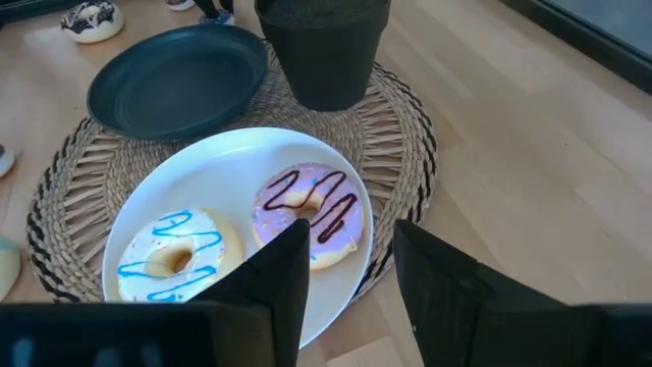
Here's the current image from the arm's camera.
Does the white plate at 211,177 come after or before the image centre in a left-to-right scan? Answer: before
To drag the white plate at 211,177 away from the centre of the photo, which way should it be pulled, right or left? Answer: left
